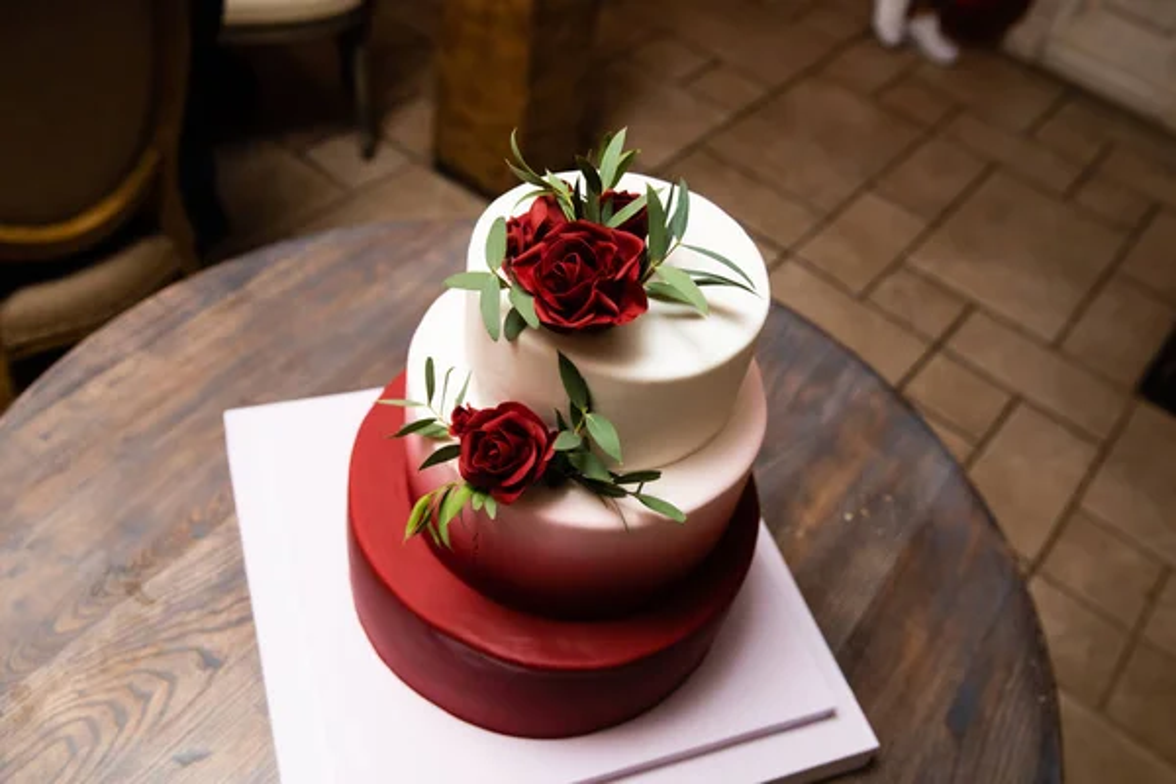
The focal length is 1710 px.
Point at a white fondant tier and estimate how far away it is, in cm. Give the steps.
Location: (579, 520)
Opposite edges: (410, 457), (720, 532)
Size in pixels = √((720 - 410)² + (532 - 457)²) = 319 px
Real size ≈ 18.1 cm
Distance from the camera = focal length × real size / size in pixels = 1710 × 18.1 / 319 = 97.0 cm
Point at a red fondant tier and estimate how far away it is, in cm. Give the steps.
Location: (514, 641)
Opposite edges: (353, 567), (690, 669)
Size in pixels = √((690 - 353)² + (669 - 567)²) = 352 px
Real size ≈ 21.0 cm
Distance from the camera = focal length × real size / size in pixels = 1710 × 21.0 / 352 = 102.0 cm
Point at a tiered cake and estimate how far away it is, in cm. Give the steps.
Location: (561, 500)
Opposite edges: (485, 724), (649, 183)
Size in pixels = √((649 - 485)² + (724 - 183)²) = 565 px
Real size ≈ 32.0 cm
Distance from the camera = focal length × real size / size in pixels = 1710 × 32.0 / 565 = 96.8 cm
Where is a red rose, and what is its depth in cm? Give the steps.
Location: (583, 277)
Opposite edges: (506, 269), (639, 281)
Size in pixels = √((639 - 506)² + (281 - 269)²) = 134 px
Real size ≈ 7.0 cm
Distance from the camera = focal length × real size / size in pixels = 1710 × 7.0 / 134 = 89.3 cm
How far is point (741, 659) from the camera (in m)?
1.102
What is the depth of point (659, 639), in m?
1.010
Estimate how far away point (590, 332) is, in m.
0.908
